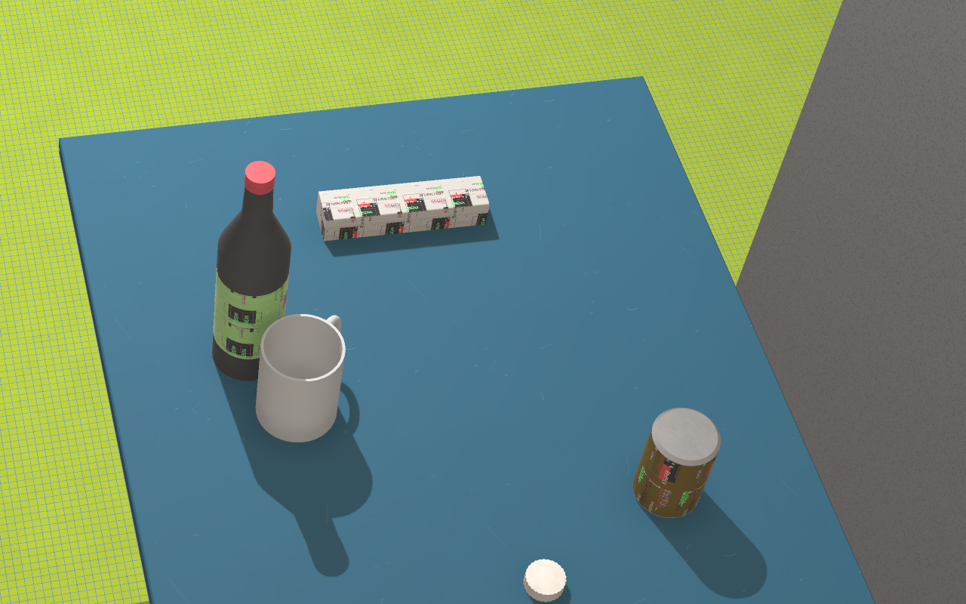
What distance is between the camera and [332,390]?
83.36 inches

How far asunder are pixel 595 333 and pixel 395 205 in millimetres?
278

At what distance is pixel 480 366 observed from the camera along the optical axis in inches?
89.02

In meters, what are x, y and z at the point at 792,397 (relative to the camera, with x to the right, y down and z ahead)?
(0.449, 0.138, 2.908)

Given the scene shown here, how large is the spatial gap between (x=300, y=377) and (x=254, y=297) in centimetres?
15.6

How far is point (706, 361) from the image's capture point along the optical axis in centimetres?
231.0

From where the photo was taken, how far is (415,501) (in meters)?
2.137

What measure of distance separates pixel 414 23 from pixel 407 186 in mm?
1154

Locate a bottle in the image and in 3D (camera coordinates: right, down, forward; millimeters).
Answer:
(250,277), at (-240, -25, 2064)

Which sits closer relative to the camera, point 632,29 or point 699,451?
point 699,451

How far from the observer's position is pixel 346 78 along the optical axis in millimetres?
3361

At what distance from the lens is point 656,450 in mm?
2096

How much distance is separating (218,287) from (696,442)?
527 mm

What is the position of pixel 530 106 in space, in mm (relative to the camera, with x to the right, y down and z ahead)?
(59, -247, 2527)

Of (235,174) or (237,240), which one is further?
(235,174)

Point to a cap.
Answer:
[544, 580]

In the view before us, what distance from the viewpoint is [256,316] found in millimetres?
2116

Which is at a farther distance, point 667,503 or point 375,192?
point 375,192

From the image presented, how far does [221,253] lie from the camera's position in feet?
6.786
